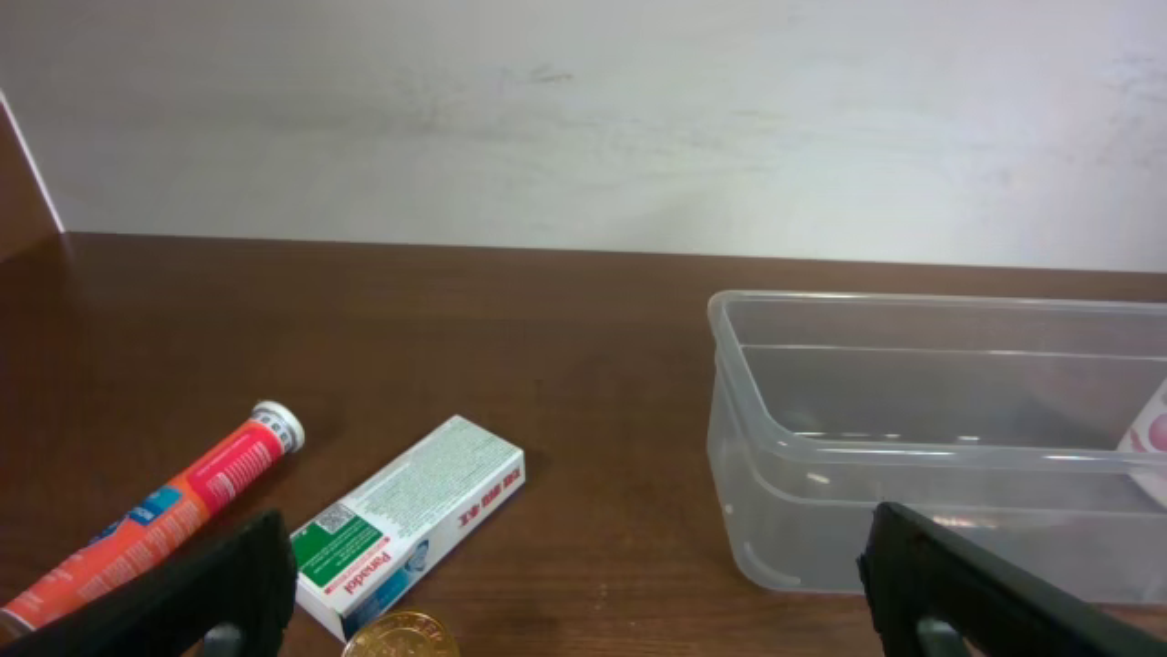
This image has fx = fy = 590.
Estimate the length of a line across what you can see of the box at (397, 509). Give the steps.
True size ≈ 5.3 cm
Opposite edges: (372, 477), (437, 561)
Apparent size = √((437 − 372)² + (561 − 477)²) = 106 px
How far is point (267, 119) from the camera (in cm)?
57.6
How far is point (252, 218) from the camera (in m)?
0.628
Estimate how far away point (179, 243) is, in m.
0.623
